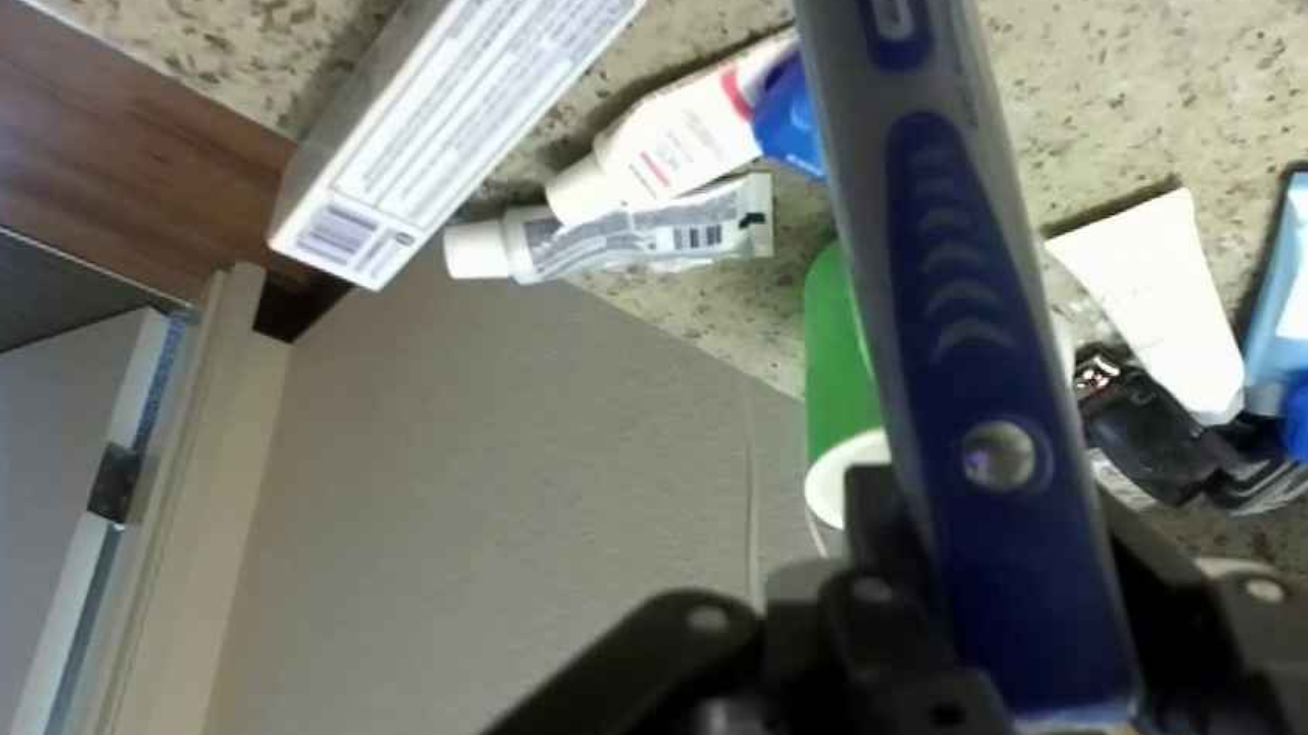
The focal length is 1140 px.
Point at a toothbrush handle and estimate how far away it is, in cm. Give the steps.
Position in the image: (979, 407)
Opposite edges: (859, 308), (1035, 266)
Span in pixels = sqrt((1035 - 859)^2 + (308 - 266)^2) = 181 px
Actual span: about 2.3 cm
Distance = focal length * actual span / span in pixels = 1140 * 2.3 / 181 = 14.5 cm
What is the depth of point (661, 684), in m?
0.108
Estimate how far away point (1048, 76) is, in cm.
30.9
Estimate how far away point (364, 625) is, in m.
1.236
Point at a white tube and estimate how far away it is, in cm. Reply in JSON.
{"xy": [1130, 257], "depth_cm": 36.0}
